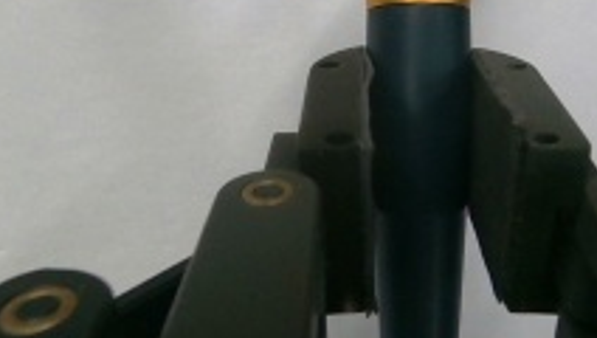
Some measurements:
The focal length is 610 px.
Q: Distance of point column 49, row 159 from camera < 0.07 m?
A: No
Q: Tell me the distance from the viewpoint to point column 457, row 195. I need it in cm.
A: 9.5 cm
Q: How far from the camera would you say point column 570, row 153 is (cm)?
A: 7.5 cm
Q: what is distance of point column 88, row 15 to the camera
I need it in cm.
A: 16.9 cm
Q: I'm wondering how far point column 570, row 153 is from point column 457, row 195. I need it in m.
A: 0.024 m
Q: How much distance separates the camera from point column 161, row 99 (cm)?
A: 16.4 cm
